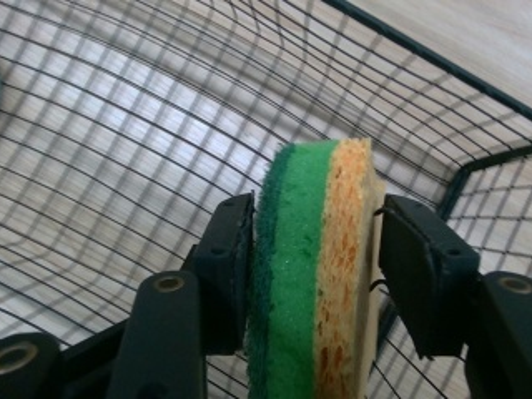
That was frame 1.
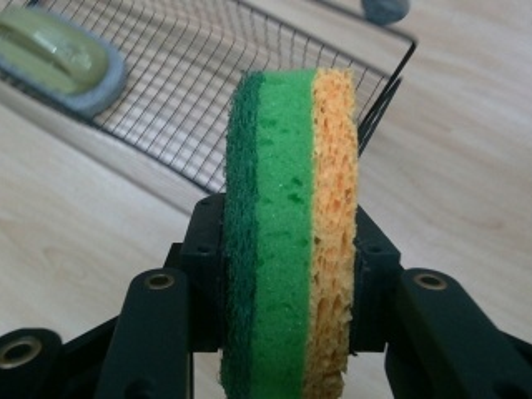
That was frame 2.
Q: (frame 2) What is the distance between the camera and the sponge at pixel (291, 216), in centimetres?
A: 7.0 cm
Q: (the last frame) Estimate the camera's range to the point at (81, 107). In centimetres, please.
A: 31.4 cm
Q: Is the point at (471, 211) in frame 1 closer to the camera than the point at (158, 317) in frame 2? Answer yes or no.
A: No
